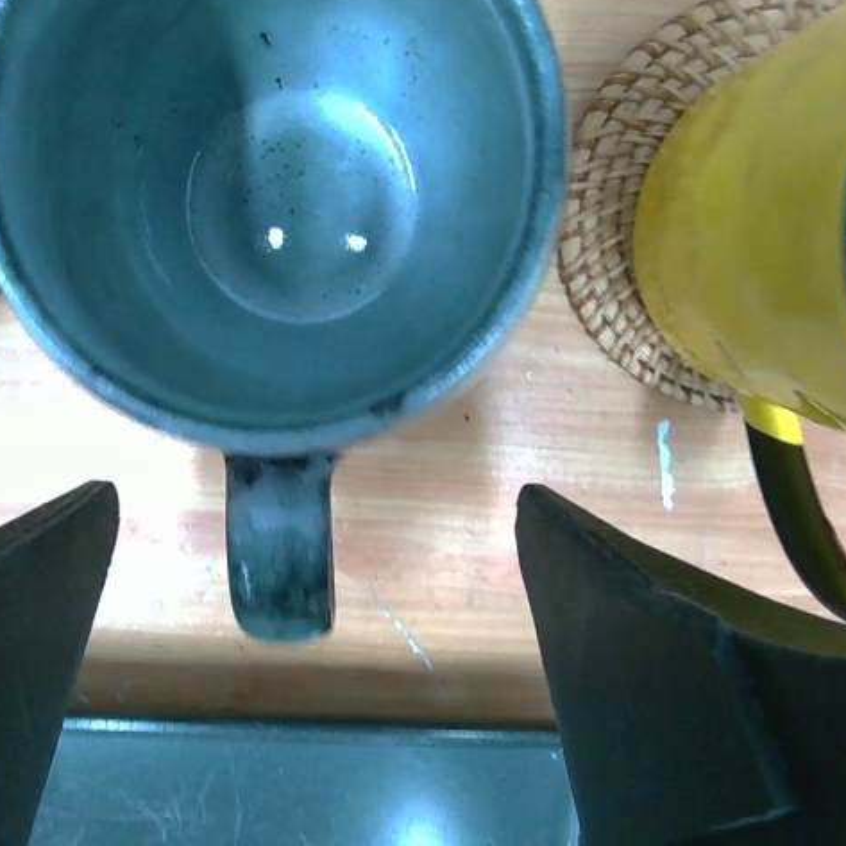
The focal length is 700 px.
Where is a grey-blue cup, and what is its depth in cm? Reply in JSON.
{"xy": [267, 210], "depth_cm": 16.6}
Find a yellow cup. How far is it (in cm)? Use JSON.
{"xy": [780, 215], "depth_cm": 10.8}
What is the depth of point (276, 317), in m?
0.167
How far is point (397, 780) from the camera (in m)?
0.214
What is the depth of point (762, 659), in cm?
6.4
